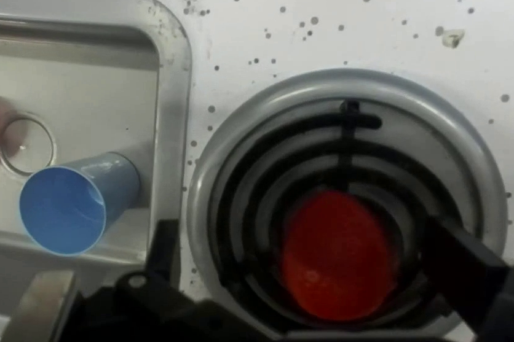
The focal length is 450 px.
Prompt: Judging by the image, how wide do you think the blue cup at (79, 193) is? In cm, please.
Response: roughly 6 centimetres

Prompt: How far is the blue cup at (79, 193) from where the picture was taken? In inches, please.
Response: roughly 9 inches

